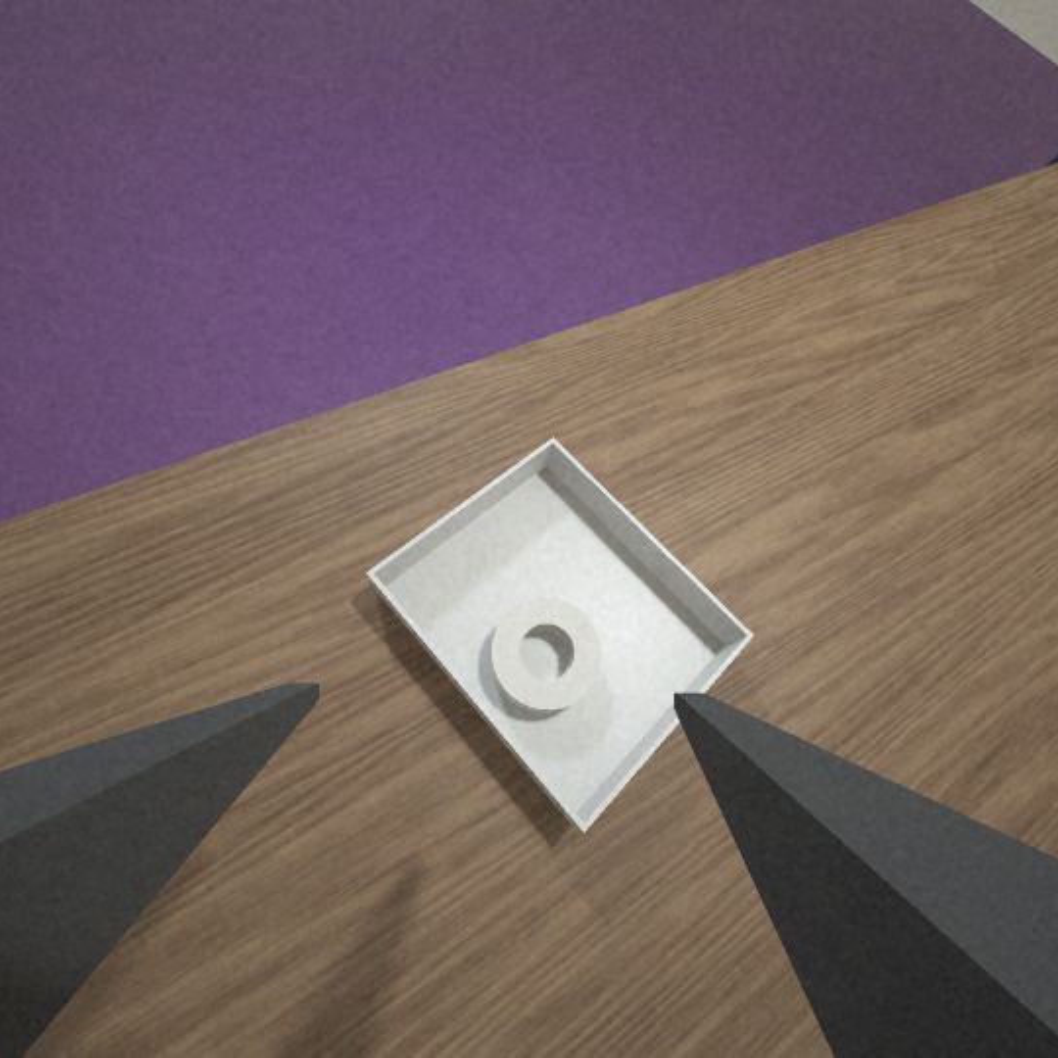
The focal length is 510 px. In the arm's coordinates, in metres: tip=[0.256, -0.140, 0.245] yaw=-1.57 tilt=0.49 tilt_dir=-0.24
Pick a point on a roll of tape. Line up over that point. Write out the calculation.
Roll of tape: pixel (571, 637)
Spot straight below the gripper: (478, 729)
Gap right in the image ~ 0.050 m
Gap up in the image ~ 0.050 m
Image right, in the arm's axes = (cos(yaw), sin(yaw)) = (cos(-1.57), sin(-1.57)) = (0.001, -1.000)
Image up, in the arm's axes = (-sin(yaw), cos(yaw)) = (1.000, 0.001)
Move = gap right * image right + gap up * image up = 0.050 * (0.001, -1.000) + 0.050 * (1.000, 0.001) = (0.050, -0.050) m
New position = tip + move = (0.256, -0.140) + (0.050, -0.050) = (0.306, -0.190) m
Distance to move = sqrt(0.050**2 + (-0.050)**2) = 0.071 m
Already lined up (within 0.02 m)? 0.071 >= 0.02, so no
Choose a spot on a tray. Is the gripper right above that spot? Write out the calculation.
Tray: pixel (586, 567)
Spot straight below the gripper: (478, 729)
Gap right in the image ~ 0.064 m
Gap up in the image ~ 0.101 m
Image right, in the arm's axes = (cos(yaw), sin(yaw)) = (cos(-1.57), sin(-1.57)) = (0.001, -1.000)
Image up, in the arm's axes = (-sin(yaw), cos(yaw)) = (1.000, 0.001)
Move = gap right * image right + gap up * image up = 0.064 * (0.001, -1.000) + 0.101 * (1.000, 0.001) = (0.101, -0.064) m
New position = tip + move = (0.256, -0.140) + (0.101, -0.064) = (0.357, -0.204) m
Distance to move = sqrt(0.101**2 + (-0.064)**2) = 0.120 m
Lined up (within 0.02 m)? 0.120 >= 0.02, so no
